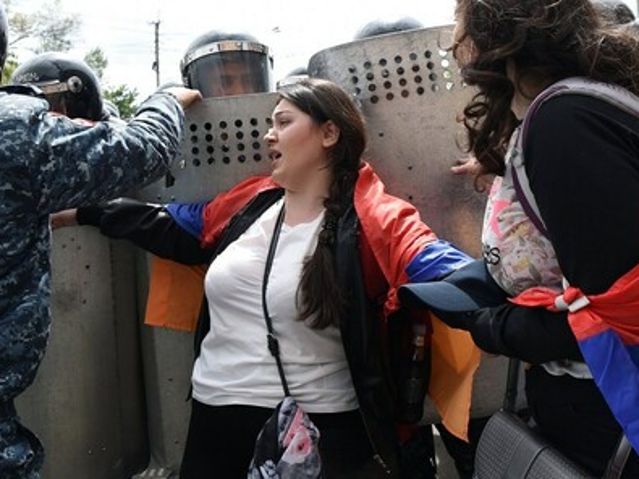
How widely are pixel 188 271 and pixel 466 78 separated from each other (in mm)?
1592

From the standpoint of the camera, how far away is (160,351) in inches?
130

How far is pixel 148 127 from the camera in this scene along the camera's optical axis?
257 centimetres

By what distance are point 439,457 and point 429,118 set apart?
271cm

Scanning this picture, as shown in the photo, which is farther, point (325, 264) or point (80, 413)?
point (80, 413)

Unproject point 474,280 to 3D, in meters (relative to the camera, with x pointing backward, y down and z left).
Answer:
(-2.11, 0.10, -0.39)

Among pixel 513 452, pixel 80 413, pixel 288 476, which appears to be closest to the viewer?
pixel 513 452

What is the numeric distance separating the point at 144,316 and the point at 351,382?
3.53ft

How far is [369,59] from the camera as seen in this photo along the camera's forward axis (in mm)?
3255

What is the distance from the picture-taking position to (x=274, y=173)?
9.44ft

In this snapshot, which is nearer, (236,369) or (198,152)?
(236,369)

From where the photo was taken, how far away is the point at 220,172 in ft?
10.8

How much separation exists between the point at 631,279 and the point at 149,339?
7.13ft

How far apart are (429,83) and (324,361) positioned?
4.06 feet

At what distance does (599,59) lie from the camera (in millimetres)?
1795

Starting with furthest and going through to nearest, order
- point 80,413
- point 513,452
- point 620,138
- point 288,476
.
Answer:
point 80,413 > point 288,476 > point 513,452 > point 620,138

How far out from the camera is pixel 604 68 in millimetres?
1808

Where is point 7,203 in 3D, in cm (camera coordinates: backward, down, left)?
(-221, -10, 83)

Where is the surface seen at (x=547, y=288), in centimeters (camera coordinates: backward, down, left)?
(-186, 11, -50)

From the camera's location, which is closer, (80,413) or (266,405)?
(266,405)

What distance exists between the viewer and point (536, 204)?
5.81 feet

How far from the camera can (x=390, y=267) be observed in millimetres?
2605

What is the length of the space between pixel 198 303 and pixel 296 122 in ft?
2.73
